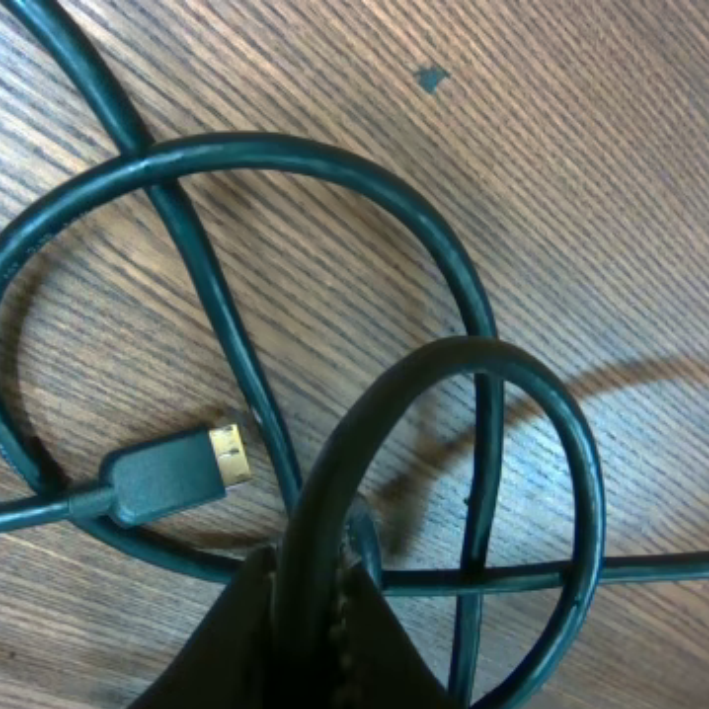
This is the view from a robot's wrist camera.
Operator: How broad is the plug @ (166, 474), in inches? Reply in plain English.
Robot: The plug @ (166, 474) is roughly 0.6 in across.
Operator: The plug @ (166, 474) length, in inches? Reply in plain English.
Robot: The physical length of the plug @ (166, 474) comes to roughly 1.0 in.
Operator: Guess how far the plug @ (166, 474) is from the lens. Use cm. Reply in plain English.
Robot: In camera coordinates, the plug @ (166, 474) has a depth of 12.3 cm.
